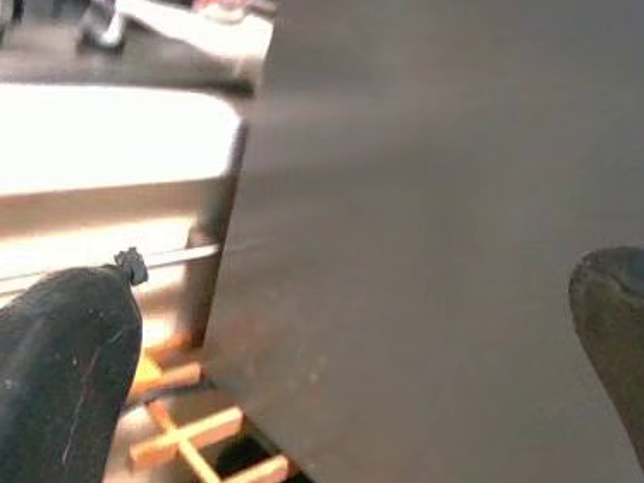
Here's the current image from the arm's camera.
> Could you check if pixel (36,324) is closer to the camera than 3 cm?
no
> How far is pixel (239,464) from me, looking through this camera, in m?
0.430 m
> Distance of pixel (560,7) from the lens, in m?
0.258 m
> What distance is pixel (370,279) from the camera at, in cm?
34.2 cm
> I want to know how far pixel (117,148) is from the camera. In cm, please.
37.2 cm
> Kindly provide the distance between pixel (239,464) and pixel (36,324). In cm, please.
37.9 cm
